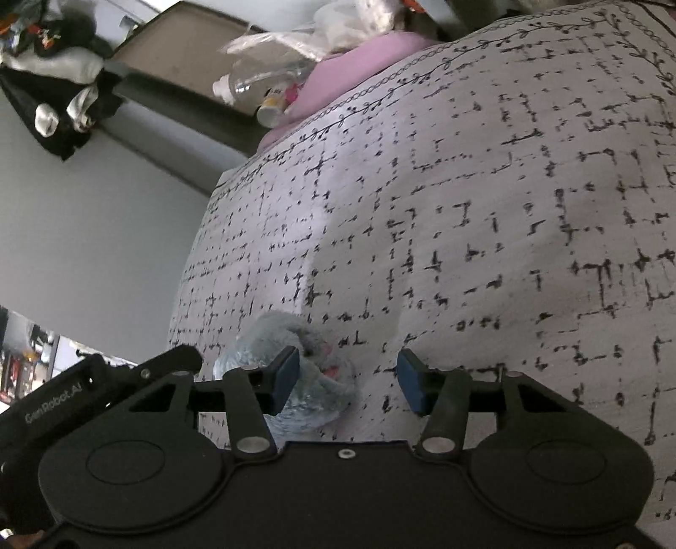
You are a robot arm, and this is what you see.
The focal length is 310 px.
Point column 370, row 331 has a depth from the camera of 7.9 inches.
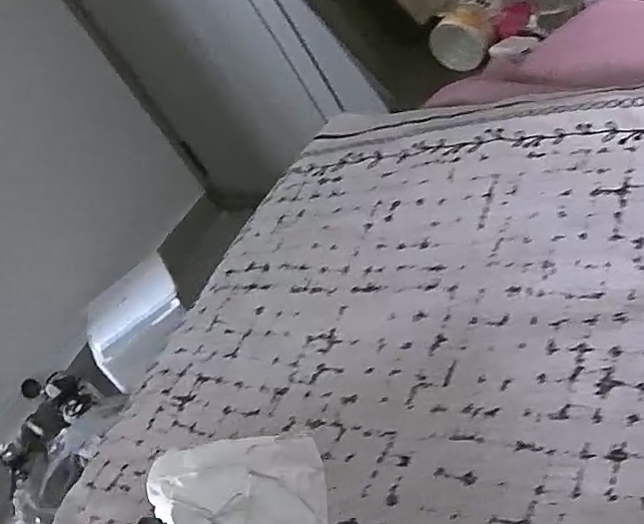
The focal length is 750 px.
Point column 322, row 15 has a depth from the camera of 29.0 inches.
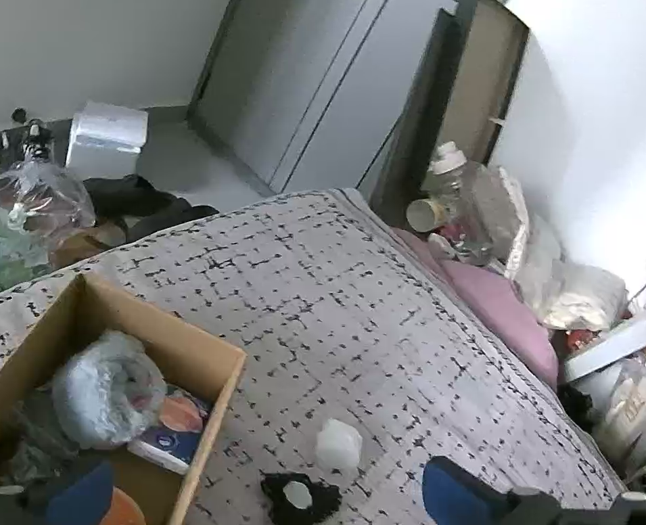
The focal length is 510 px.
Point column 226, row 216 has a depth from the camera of 25.0 inches.
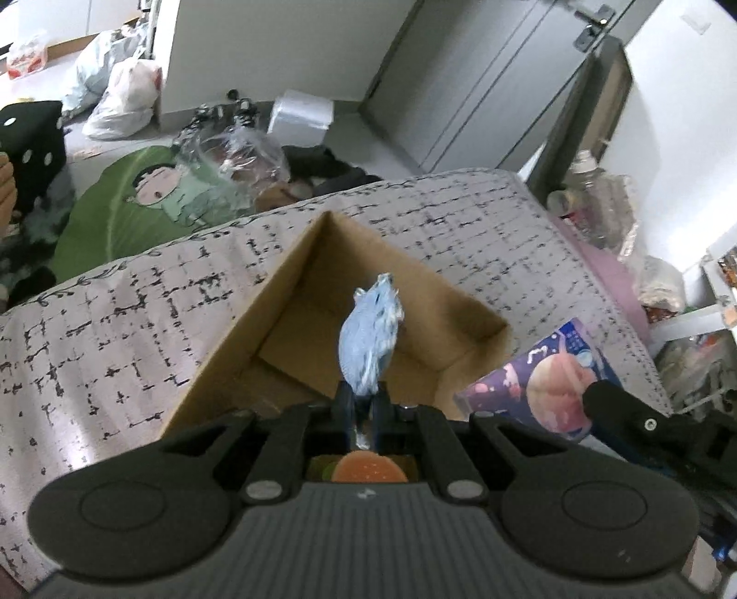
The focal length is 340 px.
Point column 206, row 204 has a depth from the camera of 32.0 inches.
